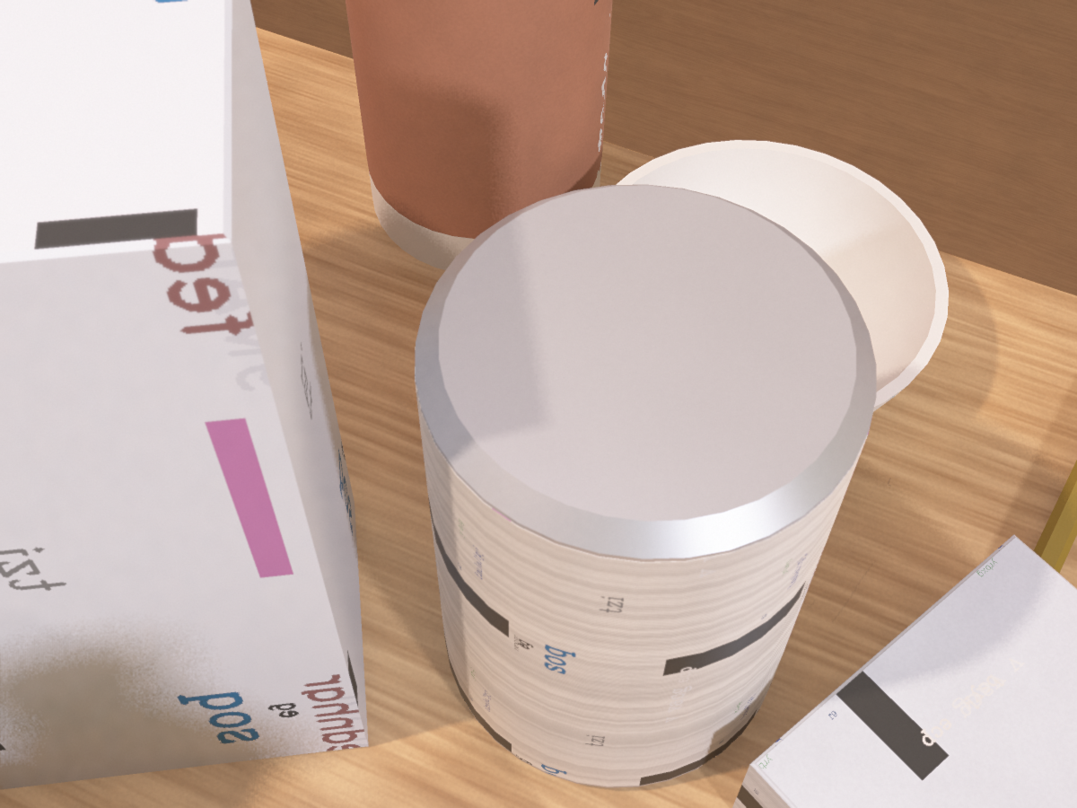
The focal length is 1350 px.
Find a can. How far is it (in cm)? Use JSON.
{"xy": [633, 469], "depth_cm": 20.0}
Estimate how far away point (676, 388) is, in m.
0.208
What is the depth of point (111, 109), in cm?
16.4
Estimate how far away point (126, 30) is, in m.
0.172
